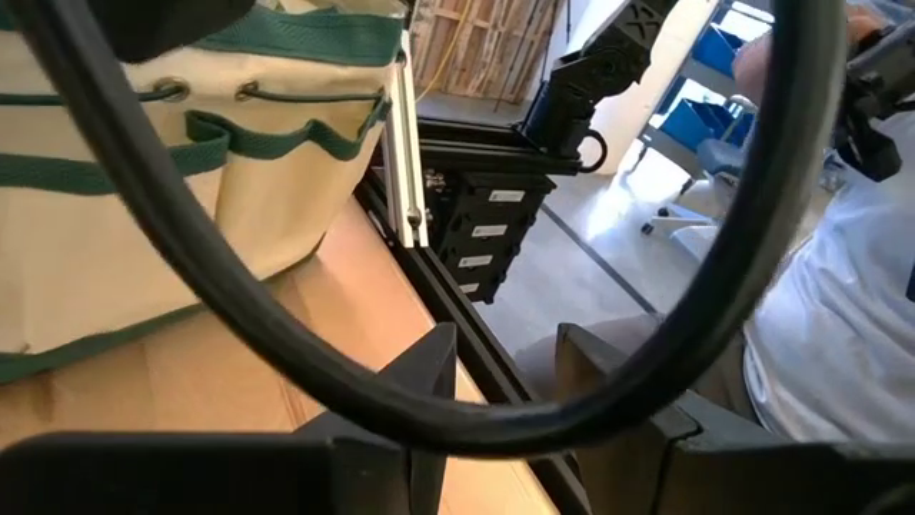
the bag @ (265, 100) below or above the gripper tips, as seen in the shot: above
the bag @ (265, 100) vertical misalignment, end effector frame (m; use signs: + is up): 0.053
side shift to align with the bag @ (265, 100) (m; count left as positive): 0.080
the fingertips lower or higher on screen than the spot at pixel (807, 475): higher
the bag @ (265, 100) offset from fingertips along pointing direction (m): 0.075
